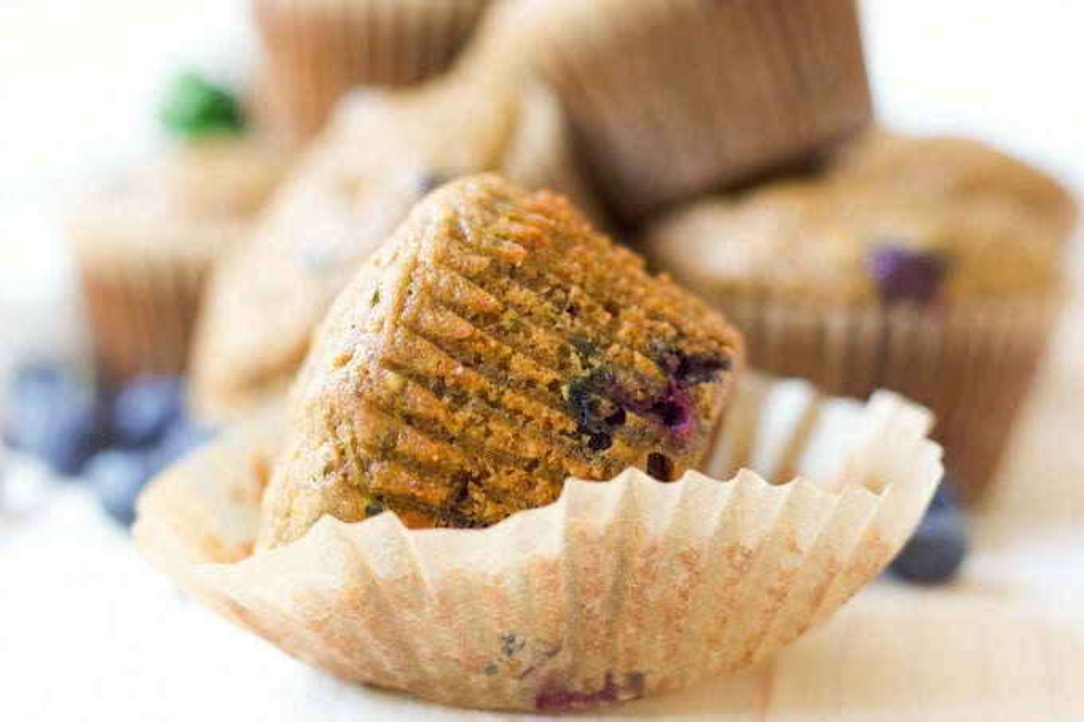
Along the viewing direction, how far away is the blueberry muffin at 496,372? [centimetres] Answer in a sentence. The blueberry muffin at 496,372 appears at a camera distance of 19.8 cm.
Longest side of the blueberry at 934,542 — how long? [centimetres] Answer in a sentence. End to end, the blueberry at 934,542 spans about 1.4 cm.
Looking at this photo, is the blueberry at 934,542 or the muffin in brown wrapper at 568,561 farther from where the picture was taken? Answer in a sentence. Depth comparison of the blueberry at 934,542 and the muffin in brown wrapper at 568,561: the farther is the blueberry.
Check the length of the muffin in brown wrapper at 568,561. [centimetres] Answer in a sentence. Tip to tip, the muffin in brown wrapper at 568,561 measures about 8.3 cm.
